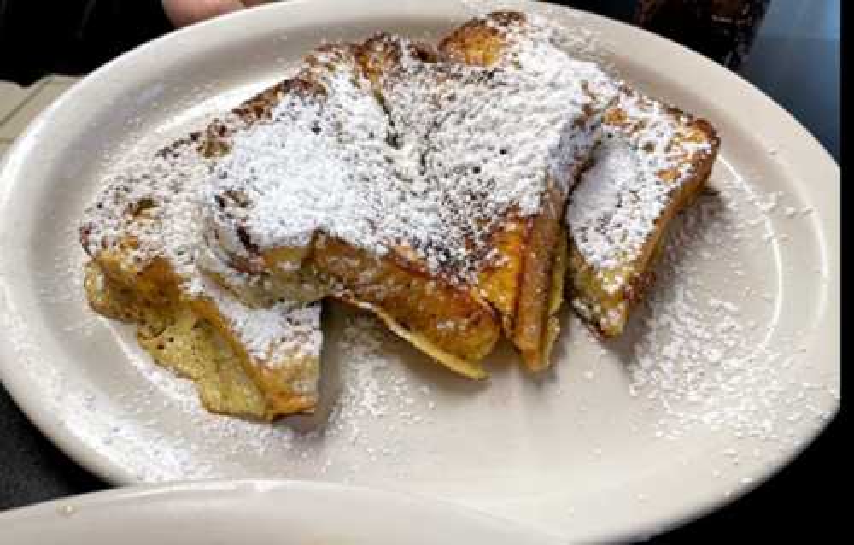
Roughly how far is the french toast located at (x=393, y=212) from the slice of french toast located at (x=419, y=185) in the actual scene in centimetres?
2.2 centimetres
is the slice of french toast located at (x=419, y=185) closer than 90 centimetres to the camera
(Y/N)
Y
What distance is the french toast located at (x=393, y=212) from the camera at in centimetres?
47.6 centimetres
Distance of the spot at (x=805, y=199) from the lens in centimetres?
51.9 centimetres
